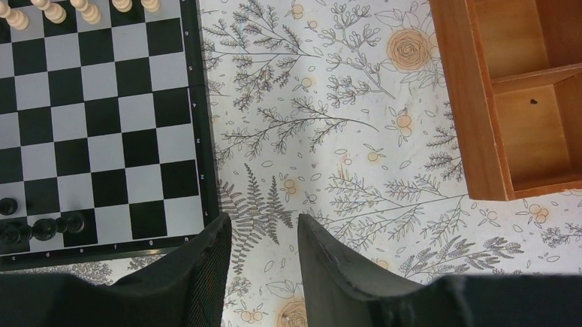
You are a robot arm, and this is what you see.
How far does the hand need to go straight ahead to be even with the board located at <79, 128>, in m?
0.140 m
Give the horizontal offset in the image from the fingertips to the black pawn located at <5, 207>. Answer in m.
left 0.230 m
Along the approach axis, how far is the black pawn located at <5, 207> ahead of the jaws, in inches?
3.2 in
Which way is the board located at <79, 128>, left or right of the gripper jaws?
left
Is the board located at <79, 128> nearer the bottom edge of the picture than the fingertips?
no
